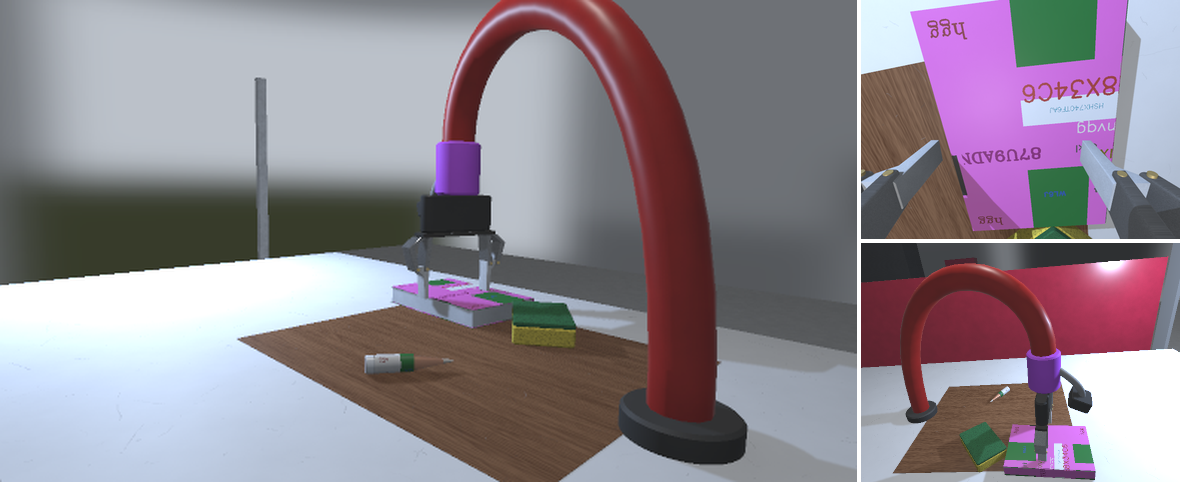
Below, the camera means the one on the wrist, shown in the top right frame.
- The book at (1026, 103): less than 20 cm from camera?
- yes
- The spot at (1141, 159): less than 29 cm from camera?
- yes
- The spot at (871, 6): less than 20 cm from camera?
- yes
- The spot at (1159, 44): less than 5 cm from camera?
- no
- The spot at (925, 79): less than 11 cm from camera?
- no
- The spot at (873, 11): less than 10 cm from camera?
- no
